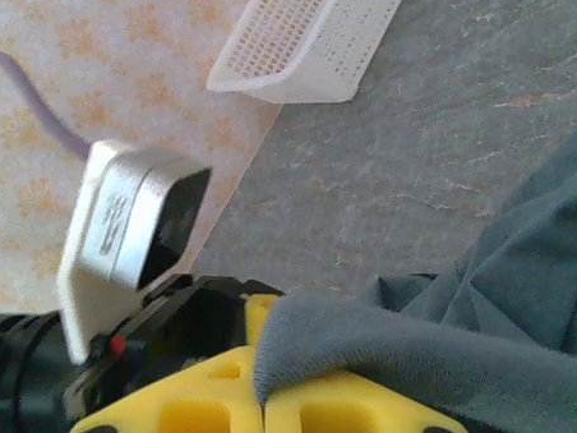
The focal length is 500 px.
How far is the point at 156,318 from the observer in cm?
19.1

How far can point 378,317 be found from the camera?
90 mm

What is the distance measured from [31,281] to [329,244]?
0.449 metres

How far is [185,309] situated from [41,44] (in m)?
0.570

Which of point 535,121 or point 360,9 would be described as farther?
point 360,9

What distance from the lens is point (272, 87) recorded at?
574mm

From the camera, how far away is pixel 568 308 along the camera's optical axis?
0.263 metres

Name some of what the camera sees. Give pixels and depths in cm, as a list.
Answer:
- t-shirt [469, 348]: 8.9 cm

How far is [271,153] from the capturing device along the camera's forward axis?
0.687 meters

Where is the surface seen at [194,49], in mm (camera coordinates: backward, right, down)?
(-725, -140, -250)

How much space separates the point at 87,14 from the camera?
2.107 feet

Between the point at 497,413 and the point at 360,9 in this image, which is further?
the point at 360,9

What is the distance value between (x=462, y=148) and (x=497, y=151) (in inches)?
1.33

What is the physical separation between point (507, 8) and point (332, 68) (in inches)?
7.18

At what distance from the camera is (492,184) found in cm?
39.8

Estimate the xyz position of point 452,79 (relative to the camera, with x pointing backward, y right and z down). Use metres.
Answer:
(-0.483, 0.159, -0.133)

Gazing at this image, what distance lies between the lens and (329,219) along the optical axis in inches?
20.91

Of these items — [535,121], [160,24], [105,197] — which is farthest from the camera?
[160,24]
